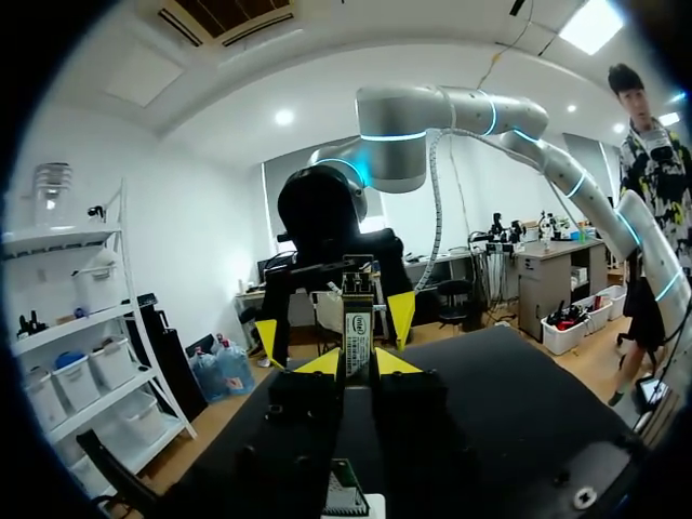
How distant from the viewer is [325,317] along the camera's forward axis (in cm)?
189.3

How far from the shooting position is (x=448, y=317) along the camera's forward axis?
173.8cm

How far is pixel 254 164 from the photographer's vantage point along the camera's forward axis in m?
2.961

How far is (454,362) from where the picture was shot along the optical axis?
1.464 feet

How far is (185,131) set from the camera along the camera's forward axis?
1.468 m

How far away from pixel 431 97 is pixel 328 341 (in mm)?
2559

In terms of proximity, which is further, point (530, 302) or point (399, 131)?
point (530, 302)

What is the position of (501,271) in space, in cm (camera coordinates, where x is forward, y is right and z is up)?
(229.9, 170.5, -8.8)

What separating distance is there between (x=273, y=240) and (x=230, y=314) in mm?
1242

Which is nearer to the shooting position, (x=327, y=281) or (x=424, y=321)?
(x=327, y=281)

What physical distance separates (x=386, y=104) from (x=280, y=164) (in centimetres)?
325.7

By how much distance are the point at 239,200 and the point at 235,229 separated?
0.473 m

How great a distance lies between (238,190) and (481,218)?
3.409 meters

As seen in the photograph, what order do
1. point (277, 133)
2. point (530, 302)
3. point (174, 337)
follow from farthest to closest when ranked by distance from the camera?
point (277, 133), point (530, 302), point (174, 337)

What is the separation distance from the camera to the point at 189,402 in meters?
1.166

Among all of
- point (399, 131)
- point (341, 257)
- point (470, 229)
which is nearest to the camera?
point (341, 257)

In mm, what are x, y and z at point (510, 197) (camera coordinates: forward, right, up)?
(2579, 2179, 949)

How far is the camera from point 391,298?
158 millimetres

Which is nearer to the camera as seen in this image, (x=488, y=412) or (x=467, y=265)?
(x=488, y=412)

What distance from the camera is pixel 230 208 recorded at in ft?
8.653

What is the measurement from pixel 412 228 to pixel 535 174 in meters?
2.220

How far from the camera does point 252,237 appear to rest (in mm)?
3089

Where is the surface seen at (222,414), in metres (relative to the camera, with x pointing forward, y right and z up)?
(1.247, -1.042, -1.165)
